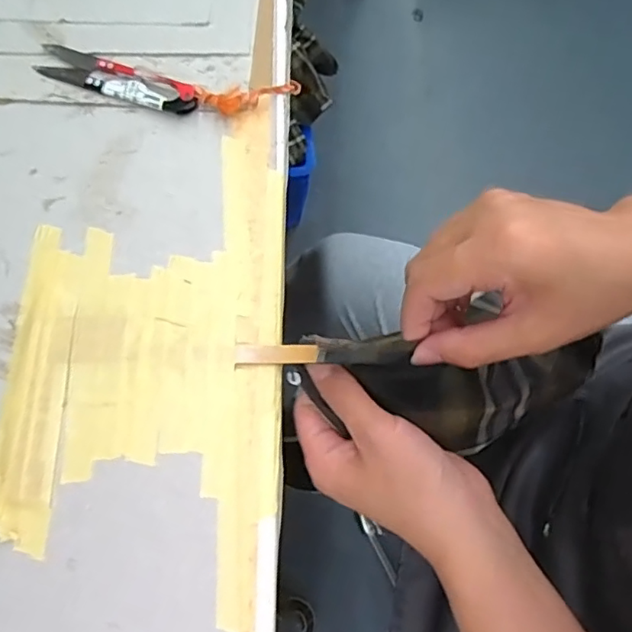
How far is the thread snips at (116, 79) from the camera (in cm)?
34.4
